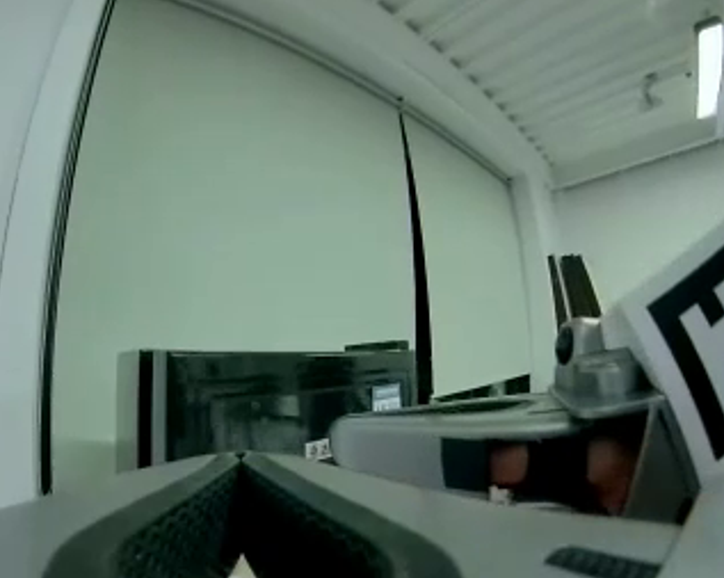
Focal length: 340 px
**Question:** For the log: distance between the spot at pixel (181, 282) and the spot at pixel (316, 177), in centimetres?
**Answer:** 85.3 cm.

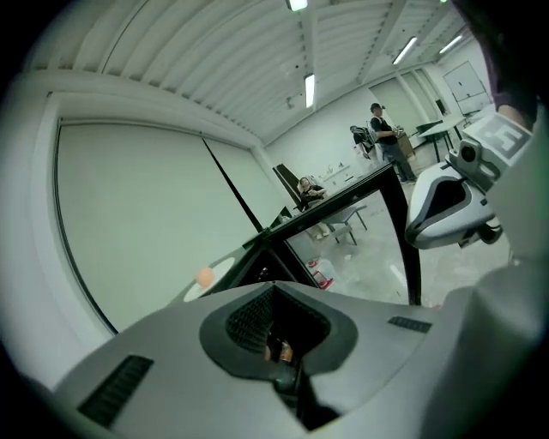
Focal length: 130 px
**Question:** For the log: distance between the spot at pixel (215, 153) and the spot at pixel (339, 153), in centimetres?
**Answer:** 395.7 cm.

